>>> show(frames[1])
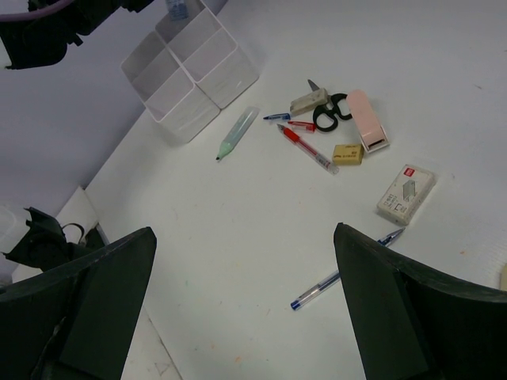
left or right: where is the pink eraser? Right.
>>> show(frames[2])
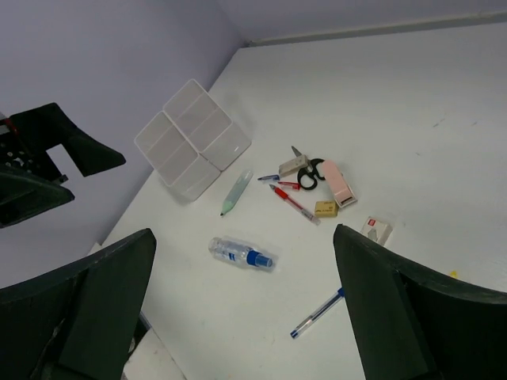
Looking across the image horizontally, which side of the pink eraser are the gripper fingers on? Left.
